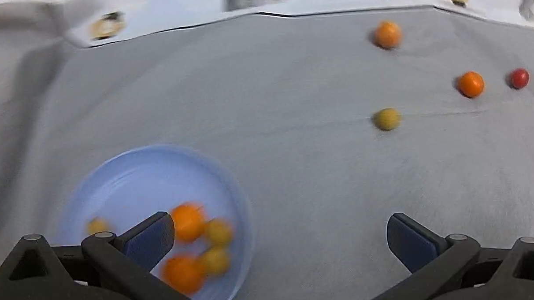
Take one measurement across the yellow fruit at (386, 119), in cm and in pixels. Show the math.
Actual size ≈ 3.5 cm
Opposite edges: (373, 124), (401, 115)
Apparent size = √((401 − 373)² + (124 − 115)²) = 29 px
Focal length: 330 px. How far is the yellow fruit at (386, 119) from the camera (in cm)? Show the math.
Distance = focal length × actual size ÷ apparent size = 330 × 3.5 ÷ 29 = 39.8 cm
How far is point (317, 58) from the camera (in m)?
0.440
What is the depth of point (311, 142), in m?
0.366
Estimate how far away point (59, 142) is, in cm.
35.6
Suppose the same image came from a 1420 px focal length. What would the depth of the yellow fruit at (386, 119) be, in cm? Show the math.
Distance = focal length × actual size ÷ apparent size = 1420 × 3.5 ÷ 29 = 171.4 cm
